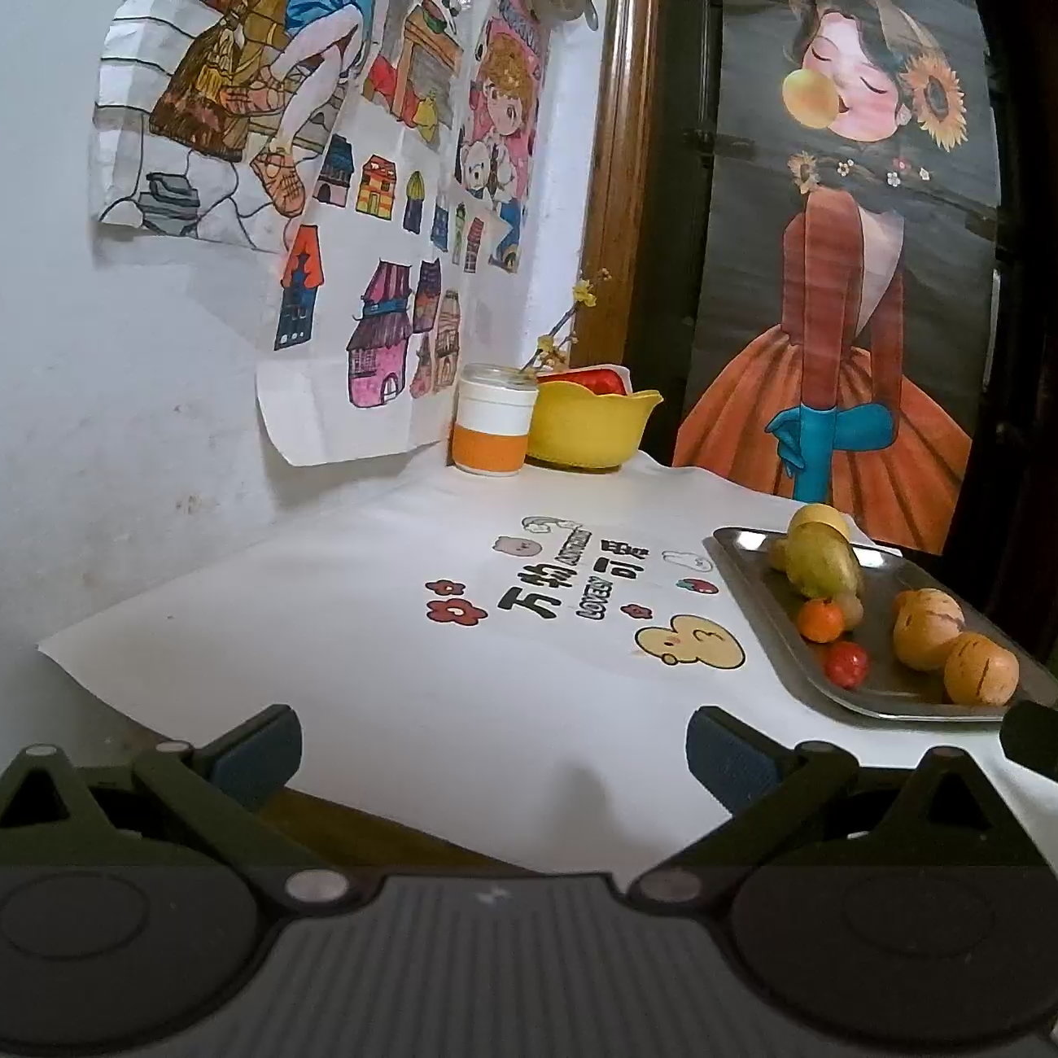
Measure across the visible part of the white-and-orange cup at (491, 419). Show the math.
Actual span ≈ 7.6 cm
Edges: (455, 415), (529, 425)
Span in the image = √((529 - 455)² + (425 - 415)²) = 75 px
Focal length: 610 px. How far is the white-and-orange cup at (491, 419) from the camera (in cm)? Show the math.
Distance from the camera = focal length · actual span / span in the image = 610 · 7.6 / 75 = 61.8 cm
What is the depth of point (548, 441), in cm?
67.4
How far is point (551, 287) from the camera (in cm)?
80.3
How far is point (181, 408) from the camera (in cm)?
26.7
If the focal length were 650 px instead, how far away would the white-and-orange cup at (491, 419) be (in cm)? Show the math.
Distance from the camera = focal length · actual span / span in the image = 650 · 7.6 / 75 = 65.9 cm
